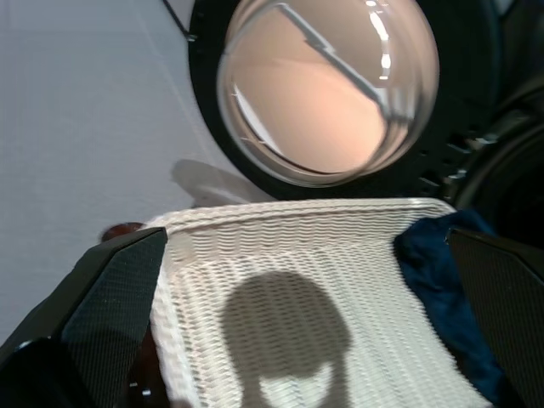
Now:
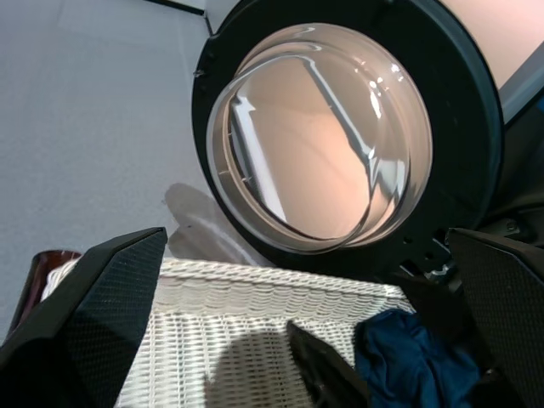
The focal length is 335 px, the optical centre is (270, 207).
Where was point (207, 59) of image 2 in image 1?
[198, 22]
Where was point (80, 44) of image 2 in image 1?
[41, 42]
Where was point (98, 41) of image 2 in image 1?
[57, 35]
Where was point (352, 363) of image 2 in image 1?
[397, 271]
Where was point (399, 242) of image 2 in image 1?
[417, 156]
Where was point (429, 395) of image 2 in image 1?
hidden
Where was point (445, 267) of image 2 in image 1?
[462, 170]
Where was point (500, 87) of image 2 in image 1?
out of view
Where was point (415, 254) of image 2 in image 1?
[433, 163]
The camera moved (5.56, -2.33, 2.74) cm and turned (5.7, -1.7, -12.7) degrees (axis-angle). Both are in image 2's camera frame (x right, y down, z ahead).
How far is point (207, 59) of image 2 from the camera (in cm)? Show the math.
Match in image 1: (198, 22)
Lens distortion: small
With the camera's turn undone = (198, 22) rotated by (-5.7, 1.7, 12.7) degrees = (248, 54)
Parallax in x = 248 - 207 = 41 px
Pixels from centre = 248 - 270 = -22 px
Depth = (focal length * move right - pixels from centre * move ahead) / parallax = (335 * 5.56 - (-22) * 2.74) / 41 = (1862.6 - (-60.28)) / 41 = 1922.88 / 41 = 46.9 cm
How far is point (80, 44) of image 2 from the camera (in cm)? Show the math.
Match in image 1: (41, 42)
Lens distortion: small
With the camera's turn undone = (41, 42) rotated by (-5.7, 1.7, 12.7) degrees = (101, 42)
Parallax in x = 101 - 80 = 21 px
Pixels from centre = 101 - 270 = -169 px
Depth = (focal length * move right - pixels from centre * move ahead) / parallax = (335 * 5.56 - (-169) * 2.74) / 21 = (1862.6 - (-463.06)) / 21 = 2325.66 / 21 = 110.7 cm
